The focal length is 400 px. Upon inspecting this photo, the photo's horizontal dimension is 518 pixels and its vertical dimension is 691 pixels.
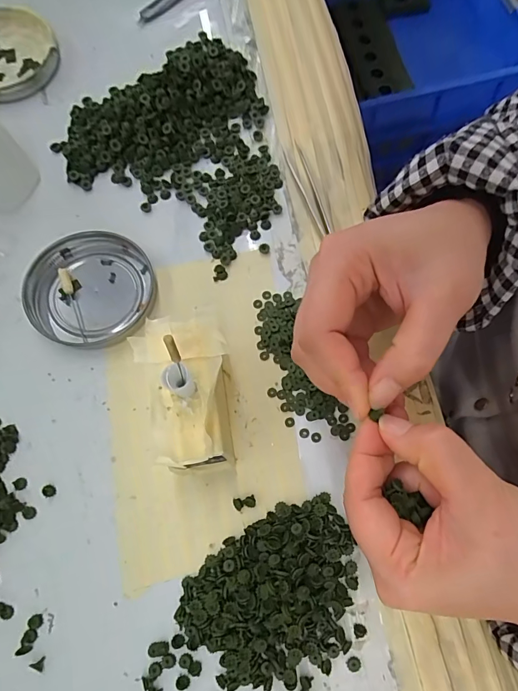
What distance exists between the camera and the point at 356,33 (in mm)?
968

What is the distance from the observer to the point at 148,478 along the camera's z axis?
0.753 feet

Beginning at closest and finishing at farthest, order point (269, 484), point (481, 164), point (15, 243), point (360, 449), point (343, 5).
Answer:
1. point (360, 449)
2. point (481, 164)
3. point (269, 484)
4. point (15, 243)
5. point (343, 5)

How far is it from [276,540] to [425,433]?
101mm

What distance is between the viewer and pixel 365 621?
177 mm

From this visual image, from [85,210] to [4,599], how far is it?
25.2 centimetres

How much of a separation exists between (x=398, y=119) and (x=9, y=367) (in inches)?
32.35

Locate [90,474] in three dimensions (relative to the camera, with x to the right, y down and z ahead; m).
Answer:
(-0.097, 0.081, 0.235)

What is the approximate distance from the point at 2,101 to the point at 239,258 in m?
0.222

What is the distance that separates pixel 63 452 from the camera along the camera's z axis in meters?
0.243

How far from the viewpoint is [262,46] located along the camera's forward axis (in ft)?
1.196

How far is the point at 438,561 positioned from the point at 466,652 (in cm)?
8.0

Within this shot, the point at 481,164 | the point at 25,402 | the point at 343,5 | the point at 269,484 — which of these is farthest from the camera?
the point at 343,5

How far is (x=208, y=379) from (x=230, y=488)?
0.210ft

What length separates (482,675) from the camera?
152 millimetres

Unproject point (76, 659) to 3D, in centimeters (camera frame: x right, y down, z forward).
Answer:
(-9.6, 16.9, 19.0)

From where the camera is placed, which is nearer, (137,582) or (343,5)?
(137,582)

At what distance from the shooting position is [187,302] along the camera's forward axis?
278mm

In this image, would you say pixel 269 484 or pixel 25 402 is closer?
pixel 269 484

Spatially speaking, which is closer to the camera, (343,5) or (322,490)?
(322,490)

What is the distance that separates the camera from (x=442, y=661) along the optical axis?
0.157m

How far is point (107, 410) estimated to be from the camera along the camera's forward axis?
9.93 inches

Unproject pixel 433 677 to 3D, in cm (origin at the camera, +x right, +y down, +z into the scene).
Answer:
(8.7, 16.8, 15.5)
